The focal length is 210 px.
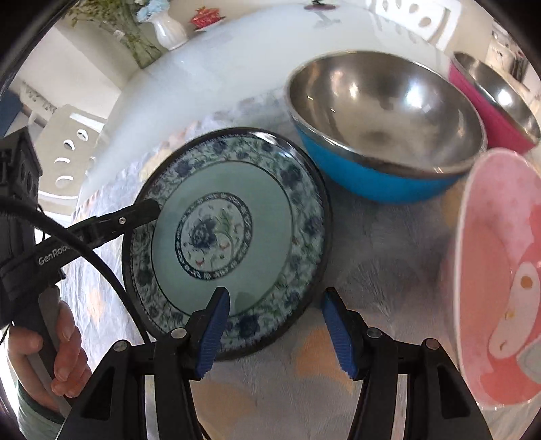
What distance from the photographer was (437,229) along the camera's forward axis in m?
0.116

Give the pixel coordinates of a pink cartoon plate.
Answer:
(500, 270)

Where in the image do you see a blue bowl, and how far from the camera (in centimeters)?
(378, 169), 7.8 centimeters

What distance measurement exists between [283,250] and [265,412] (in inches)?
4.81

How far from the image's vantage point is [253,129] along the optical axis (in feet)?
0.504

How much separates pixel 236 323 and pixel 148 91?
487 millimetres

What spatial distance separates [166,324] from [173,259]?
53mm

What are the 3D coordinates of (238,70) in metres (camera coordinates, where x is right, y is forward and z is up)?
(-0.048, 0.225, 0.245)

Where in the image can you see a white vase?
[168,30]

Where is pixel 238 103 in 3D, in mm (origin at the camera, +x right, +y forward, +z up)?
(-37, 193, 152)

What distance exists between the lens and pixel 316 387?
113 millimetres

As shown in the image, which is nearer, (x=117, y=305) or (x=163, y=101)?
(x=117, y=305)

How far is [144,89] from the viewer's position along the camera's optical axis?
32.9 centimetres

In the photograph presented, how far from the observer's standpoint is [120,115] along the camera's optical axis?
324 mm

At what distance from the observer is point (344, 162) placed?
8.9cm

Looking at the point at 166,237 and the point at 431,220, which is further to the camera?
the point at 166,237

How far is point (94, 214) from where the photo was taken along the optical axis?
0.740 feet

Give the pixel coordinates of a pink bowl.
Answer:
[500,114]

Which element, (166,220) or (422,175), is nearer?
(422,175)

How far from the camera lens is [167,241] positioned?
0.160 meters

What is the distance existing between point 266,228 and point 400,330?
11.5cm
